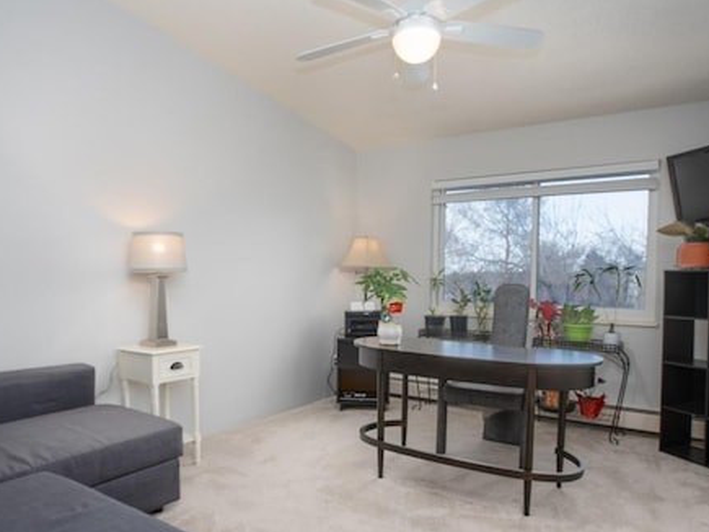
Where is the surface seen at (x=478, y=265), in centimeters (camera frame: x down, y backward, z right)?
(0, -476, 115)

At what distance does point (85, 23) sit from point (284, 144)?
1.72 metres

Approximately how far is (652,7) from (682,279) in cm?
180

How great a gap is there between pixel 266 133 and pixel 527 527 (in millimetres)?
3301

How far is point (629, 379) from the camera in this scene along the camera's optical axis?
13.0 ft

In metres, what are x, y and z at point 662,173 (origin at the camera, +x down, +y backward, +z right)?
(-0.69, -3.93, 2.32)

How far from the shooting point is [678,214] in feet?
12.0

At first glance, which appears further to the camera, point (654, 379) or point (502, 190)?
point (502, 190)

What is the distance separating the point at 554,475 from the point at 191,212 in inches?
108

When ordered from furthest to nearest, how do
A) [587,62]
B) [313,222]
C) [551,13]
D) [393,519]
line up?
[313,222] → [587,62] → [551,13] → [393,519]

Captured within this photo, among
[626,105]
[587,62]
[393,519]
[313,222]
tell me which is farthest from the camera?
[313,222]

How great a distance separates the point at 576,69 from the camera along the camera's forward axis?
338cm

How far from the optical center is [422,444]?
344 centimetres

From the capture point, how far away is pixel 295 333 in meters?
4.39

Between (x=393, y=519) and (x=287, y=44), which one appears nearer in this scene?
(x=393, y=519)

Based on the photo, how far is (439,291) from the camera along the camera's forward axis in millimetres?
4890

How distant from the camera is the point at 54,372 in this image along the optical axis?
8.41ft

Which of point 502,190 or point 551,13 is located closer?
point 551,13

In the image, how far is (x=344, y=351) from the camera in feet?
14.3

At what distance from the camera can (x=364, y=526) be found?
2.26 metres

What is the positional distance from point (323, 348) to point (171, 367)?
1.95 meters

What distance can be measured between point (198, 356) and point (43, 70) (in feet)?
5.85

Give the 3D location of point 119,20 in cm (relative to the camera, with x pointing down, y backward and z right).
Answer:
(-148, -313, -143)
